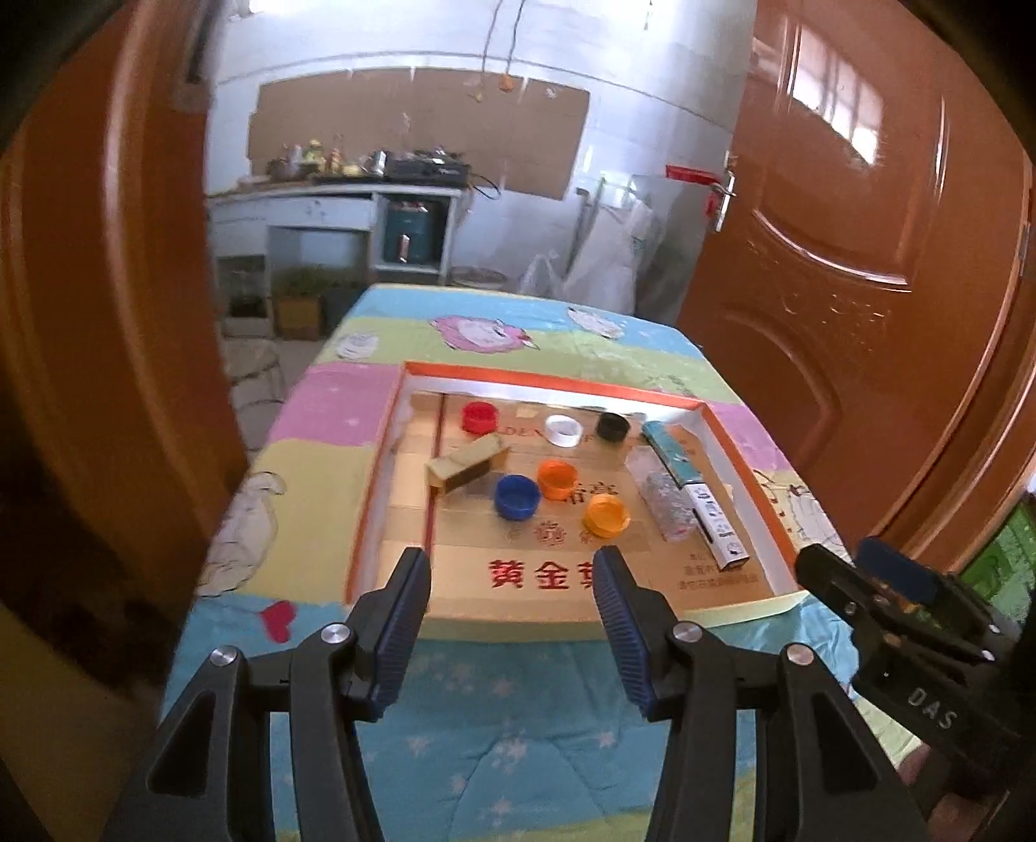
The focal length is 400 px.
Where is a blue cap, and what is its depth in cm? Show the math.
Location: (516, 498)
Endpoints: (494, 492), (538, 503)
Apparent span = √((538 - 494)² + (503 - 492)²) = 45 px
True span ≈ 2.9 cm
Depth = focal length · true span / apparent span = 400 · 2.9 / 45 = 25.8 cm
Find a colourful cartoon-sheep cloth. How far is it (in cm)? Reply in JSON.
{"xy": [502, 741], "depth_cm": 15.4}
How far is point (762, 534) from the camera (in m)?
0.27
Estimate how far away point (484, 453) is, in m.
0.27
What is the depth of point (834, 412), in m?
0.53
